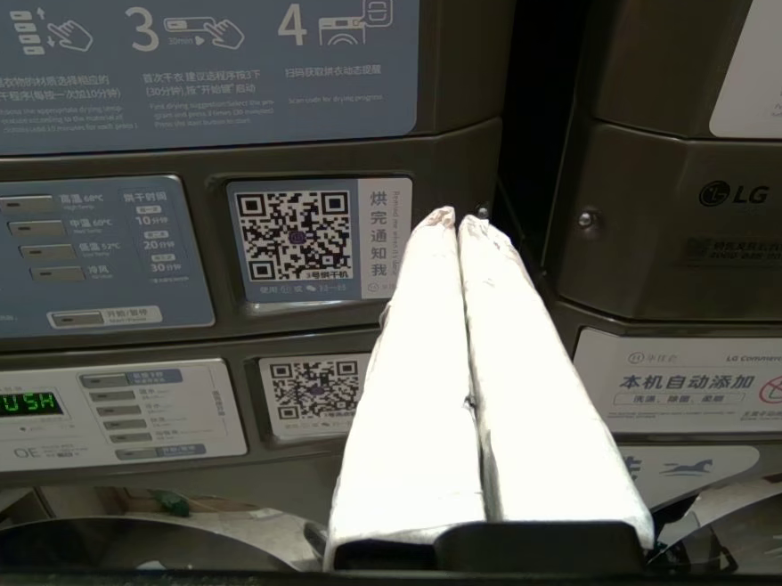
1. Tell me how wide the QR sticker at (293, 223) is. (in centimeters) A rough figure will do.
Just about 6 centimeters.
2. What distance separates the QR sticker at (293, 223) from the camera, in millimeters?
I'd estimate 326 millimeters.
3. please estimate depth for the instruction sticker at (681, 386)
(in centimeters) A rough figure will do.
I'd say 43 centimeters.
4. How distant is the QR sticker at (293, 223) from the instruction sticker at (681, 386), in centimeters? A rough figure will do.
Around 31 centimeters.
